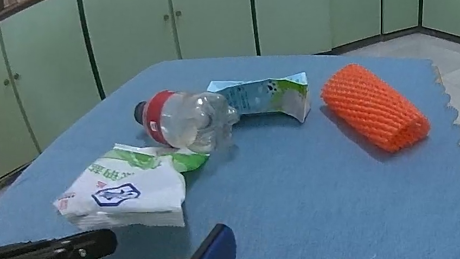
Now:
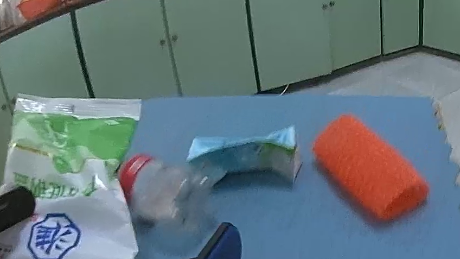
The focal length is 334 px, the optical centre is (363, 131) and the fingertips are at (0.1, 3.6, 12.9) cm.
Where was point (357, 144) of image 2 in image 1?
[363, 87]
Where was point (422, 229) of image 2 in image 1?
[424, 162]
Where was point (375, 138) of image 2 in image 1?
[380, 82]
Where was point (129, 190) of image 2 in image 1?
[158, 120]
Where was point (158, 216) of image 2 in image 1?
[185, 146]
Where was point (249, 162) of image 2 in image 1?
[262, 104]
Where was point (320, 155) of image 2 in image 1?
[329, 98]
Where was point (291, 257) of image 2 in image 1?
[301, 185]
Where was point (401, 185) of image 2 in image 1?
[404, 121]
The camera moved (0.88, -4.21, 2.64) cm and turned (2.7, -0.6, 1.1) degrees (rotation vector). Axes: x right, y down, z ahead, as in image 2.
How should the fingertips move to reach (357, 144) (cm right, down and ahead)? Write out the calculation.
Same point in image 1: (363, 87)
Lens distortion: small
Corrected for the turn = (363, 87) rotated by (-2.7, 0.6, -1.1) degrees = (366, 103)
Parallax in y = 103 - 144 = -41 px
Pixels from centre = 103 - 131 = -28 px
Depth = (focal length × move down - pixels from centre × move ahead) / parallax = (334 × (-4.21) - (-28) × 2.64) / (-41) = (-1406.14 - (-73.92)) / (-41) = -1332.22 / (-41) = 32.5 cm
Right of the camera = (x - centre x) × depth / focal length = (357 - 363) × 32.5 / 334 = -0.6 cm
Down from the camera = (y - centre y) × depth / focal length = (144 - 131) × 32.5 / 334 = 1.3 cm
Offset = (right, down, depth) - fingertips = (-0.6, 1.3, 32.5) - (0.1, 3.6, 12.9) = (-0.7, -2.3, 19.6) cm
Would the fingertips close on that exact spot? no
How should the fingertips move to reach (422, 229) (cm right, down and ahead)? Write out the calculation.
Same point in image 1: (424, 162)
Lens distortion: too large to triangulate
Depth by eye ≈ 27.0 cm
Right of the camera ≈ 5.0 cm
Down from the camera ≈ 8.3 cm
Offset = (right, down, depth) - fingertips = (5.0, 8.3, 27.0) - (0.1, 3.6, 12.9) = (4.9, 4.7, 14.1) cm
Would the fingertips close on that exact spot? no
